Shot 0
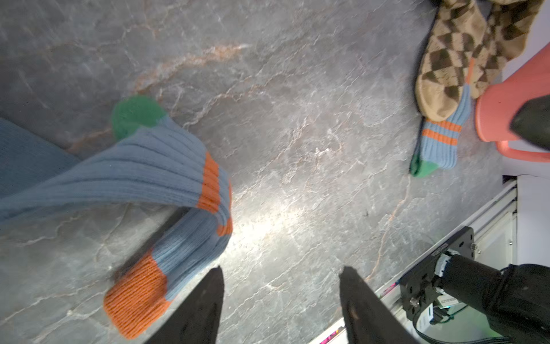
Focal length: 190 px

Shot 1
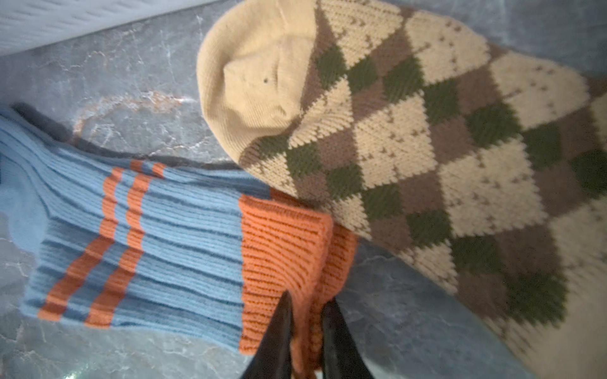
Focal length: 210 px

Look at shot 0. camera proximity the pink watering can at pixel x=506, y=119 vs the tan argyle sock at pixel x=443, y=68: The tan argyle sock
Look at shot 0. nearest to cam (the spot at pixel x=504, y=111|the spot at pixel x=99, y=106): The spot at pixel x=99, y=106
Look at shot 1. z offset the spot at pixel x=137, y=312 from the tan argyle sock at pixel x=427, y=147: 4.1 centimetres
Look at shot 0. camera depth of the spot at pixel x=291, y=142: 19.3 centimetres
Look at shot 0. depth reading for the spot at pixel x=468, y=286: 26.4 centimetres
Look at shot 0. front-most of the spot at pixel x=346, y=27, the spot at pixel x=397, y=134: The spot at pixel x=346, y=27
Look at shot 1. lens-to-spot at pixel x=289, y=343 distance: 7.7 centimetres
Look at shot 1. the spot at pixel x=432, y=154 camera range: 7.5 centimetres
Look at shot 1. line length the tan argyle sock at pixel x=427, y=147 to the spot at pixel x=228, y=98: 8.3 centimetres
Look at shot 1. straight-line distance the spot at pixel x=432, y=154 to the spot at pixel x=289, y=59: 6.4 centimetres
